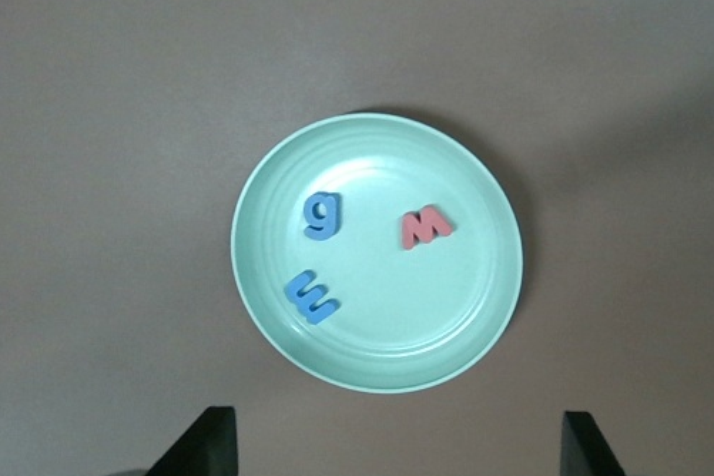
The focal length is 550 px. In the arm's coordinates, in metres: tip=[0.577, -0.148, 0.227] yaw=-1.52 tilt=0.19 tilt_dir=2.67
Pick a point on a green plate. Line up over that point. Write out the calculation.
Green plate: pixel (422, 309)
Going straight down, the gripper lands at: (451, 237)
Error right in the image ≈ -0.022 m
Error up in the image ≈ -0.056 m
Image right, in the arm's axes = (cos(yaw), sin(yaw)) = (cos(-1.52), sin(-1.52)) = (0.051, -0.999)
Image up, in the arm's axes = (-sin(yaw), cos(yaw)) = (0.999, 0.051)
Move = error right × image right + error up × image up = -0.022 × (0.051, -0.999) + (-0.056) × (0.999, 0.051) = (-0.057, 0.019) m
Goal = tip + move = (0.577, -0.148) + (-0.057, 0.019) = (0.520, -0.129) m
Length of the move = √((-0.057)² + 0.019²) = 0.060 m
Lined up already (within 0.02 m)? 0.060 ≥ 0.02, so no
